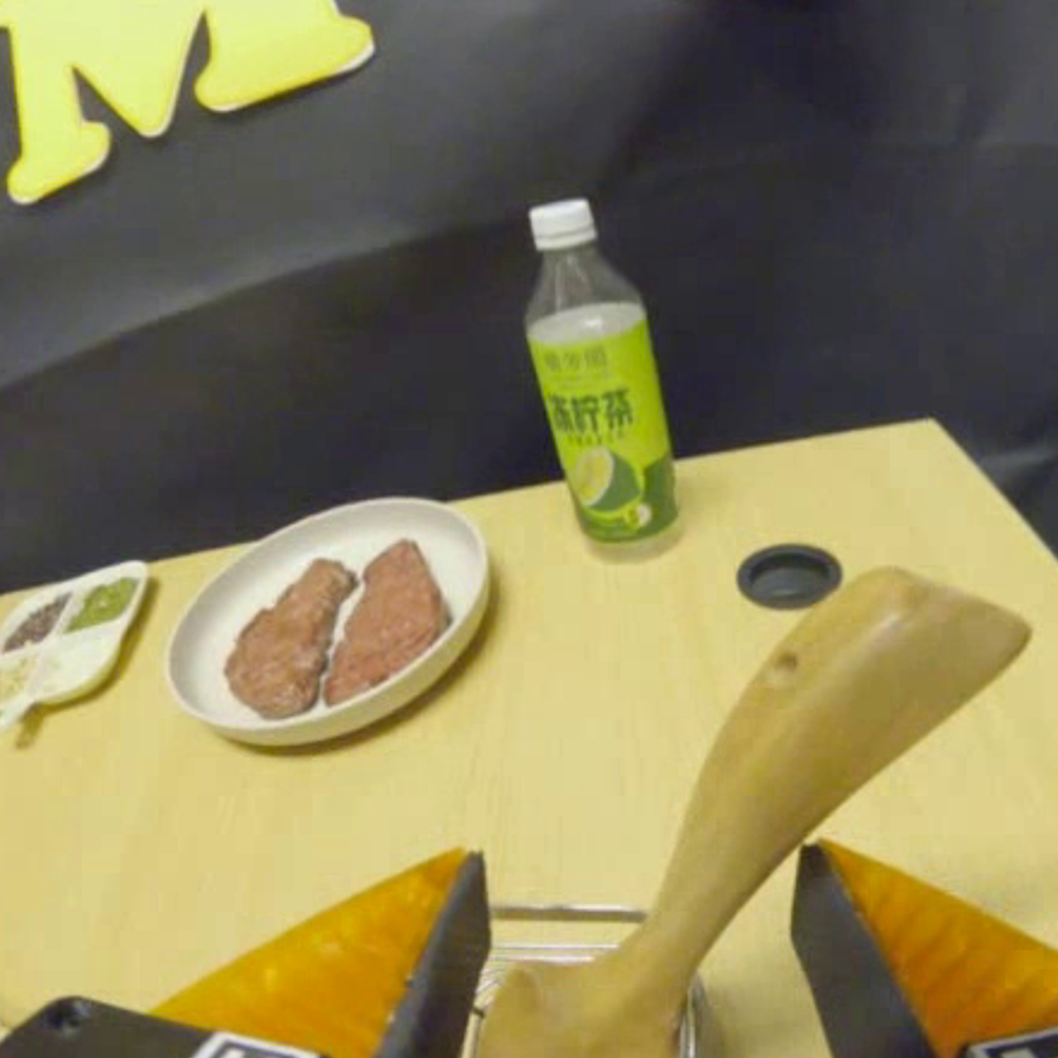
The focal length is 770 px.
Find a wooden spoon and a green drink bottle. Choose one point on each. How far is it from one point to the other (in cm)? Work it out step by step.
Wooden spoon: at (765, 763), depth: about 11.2 cm
Green drink bottle: at (597, 390), depth: about 36.6 cm
Offset across the image: about 13.4 cm
Depth offset = 36.6 - 11.2 = 25.4 cm
Straight-line distance = sqrt(offset across the image^2 + depth offset^2) = sqrt(13.4^2 + 25.4^2) = 28.7 cm
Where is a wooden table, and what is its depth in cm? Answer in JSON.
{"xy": [621, 691], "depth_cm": 34.6}
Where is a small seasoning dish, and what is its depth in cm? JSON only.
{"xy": [56, 636], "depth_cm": 46.1}
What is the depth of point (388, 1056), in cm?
7.6
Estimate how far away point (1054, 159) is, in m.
0.494
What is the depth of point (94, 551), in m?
0.643
